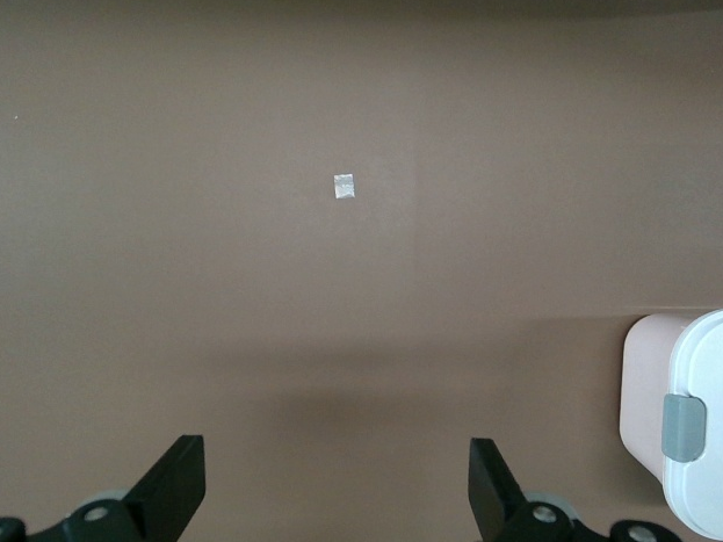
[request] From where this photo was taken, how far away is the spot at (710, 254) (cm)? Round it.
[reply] ~58 cm
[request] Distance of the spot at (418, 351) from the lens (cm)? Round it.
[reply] ~58 cm
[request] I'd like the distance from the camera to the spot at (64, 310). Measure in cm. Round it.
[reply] ~58 cm
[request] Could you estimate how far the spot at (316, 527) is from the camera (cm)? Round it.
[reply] ~59 cm
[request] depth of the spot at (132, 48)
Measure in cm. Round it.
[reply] ~56 cm
